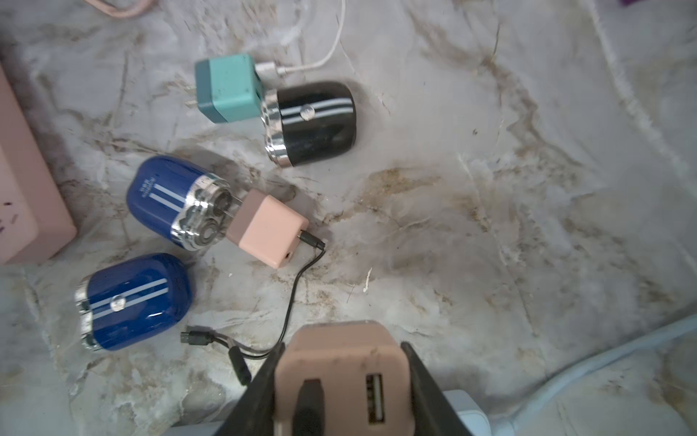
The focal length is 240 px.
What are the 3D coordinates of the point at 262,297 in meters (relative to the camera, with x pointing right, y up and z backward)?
(-0.064, -0.060, -0.192)

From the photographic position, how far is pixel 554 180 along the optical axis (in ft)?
0.61

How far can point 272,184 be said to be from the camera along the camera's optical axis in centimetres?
20.4

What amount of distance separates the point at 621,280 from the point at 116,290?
356 millimetres

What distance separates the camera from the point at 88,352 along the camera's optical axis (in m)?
0.20

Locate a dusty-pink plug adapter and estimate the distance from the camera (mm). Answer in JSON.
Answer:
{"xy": [358, 363], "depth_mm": 69}

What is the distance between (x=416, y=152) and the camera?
0.20 meters

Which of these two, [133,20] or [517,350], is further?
[133,20]

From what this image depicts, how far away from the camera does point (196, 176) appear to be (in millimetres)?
176

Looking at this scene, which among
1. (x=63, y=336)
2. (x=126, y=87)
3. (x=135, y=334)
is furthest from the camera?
(x=126, y=87)

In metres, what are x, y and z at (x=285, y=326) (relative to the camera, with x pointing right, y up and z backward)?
(-0.043, -0.078, -0.186)

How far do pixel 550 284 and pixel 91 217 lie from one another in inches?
14.76

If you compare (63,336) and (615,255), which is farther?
(63,336)

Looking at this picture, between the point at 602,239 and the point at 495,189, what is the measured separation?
0.08 metres

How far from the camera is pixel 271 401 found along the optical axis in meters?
0.07

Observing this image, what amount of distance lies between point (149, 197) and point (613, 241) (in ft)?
1.11

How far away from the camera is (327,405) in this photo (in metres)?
0.07

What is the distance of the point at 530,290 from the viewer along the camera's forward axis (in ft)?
0.58
